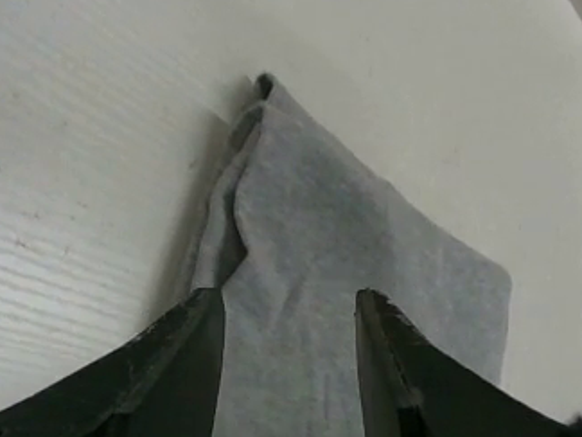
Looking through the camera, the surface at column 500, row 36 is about 51.4 cm away.
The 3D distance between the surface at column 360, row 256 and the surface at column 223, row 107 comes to 8.8 cm.
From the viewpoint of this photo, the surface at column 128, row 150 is 24.9 cm away.
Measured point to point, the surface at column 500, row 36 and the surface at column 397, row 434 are 48.2 cm apart.
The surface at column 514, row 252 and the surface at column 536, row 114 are 12.8 cm apart.
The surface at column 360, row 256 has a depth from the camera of 30.9 cm.
